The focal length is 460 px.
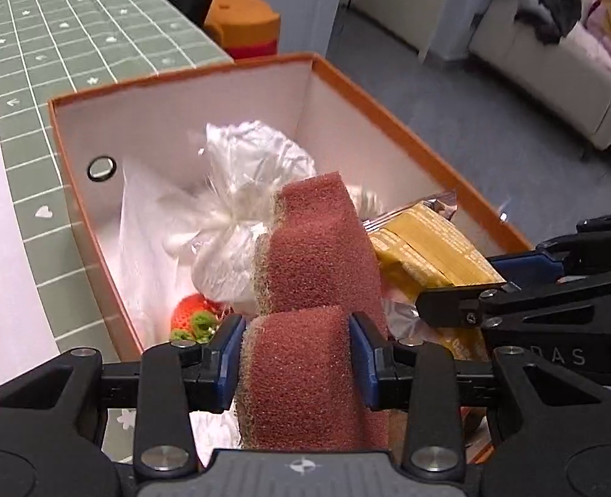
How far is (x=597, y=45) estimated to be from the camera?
203.2 cm

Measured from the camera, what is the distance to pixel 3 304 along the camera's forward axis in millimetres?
272

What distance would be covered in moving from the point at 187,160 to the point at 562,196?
1956 mm

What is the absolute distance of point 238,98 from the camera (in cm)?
33.7

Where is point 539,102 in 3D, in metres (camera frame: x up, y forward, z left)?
(0.764, 2.162, -1.269)

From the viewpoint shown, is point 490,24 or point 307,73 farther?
point 490,24

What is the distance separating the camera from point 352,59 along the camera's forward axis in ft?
7.365

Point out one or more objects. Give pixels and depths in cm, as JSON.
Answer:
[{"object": "green checked table", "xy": [66, 7], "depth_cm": 58.7}, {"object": "reddish-brown sponge", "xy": [312, 272], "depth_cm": 15.5}, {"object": "orange box", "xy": [177, 84], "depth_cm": 29.4}, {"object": "red knitted strawberry", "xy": [195, 318], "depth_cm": 24.6}]

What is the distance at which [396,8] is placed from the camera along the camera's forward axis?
2.469 metres

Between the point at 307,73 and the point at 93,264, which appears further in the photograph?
the point at 307,73

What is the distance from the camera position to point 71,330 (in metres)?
0.276

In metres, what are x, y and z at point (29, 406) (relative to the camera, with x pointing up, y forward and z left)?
(-0.033, 0.078, 0.056)

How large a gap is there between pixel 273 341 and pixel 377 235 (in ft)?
0.374

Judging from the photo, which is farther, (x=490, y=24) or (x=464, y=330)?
(x=490, y=24)

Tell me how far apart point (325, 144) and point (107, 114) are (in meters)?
0.183

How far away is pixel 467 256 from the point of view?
218 mm

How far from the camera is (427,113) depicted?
2.048m

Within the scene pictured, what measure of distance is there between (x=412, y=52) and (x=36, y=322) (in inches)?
103.97
